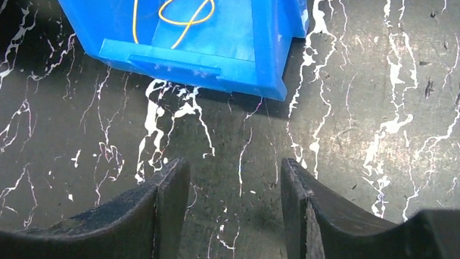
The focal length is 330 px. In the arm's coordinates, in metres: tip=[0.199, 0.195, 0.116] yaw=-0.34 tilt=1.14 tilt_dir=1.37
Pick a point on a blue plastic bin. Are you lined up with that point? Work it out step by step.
Blue plastic bin: at (228, 58)
Where the gripper would land if it went straight down: (279, 181)
Gap right in the image ≈ -0.019 m
Gap up in the image ≈ 0.076 m
Image right, in the arm's axes = (cos(yaw), sin(yaw)) = (cos(-0.34), sin(-0.34)) = (0.943, -0.333)
Image up, in the arm's axes = (-sin(yaw), cos(yaw)) = (0.333, 0.943)
Move = gap right * image right + gap up * image up = -0.019 * (0.943, -0.333) + 0.076 * (0.333, 0.943) = (0.007, 0.078) m
Target = tip + move = (0.199, 0.195) + (0.007, 0.078) = (0.206, 0.273) m
Length of the move = sqrt(0.007^2 + 0.078^2) = 0.078 m
Lined up (within 0.02 m)? 0.078 >= 0.02, so no
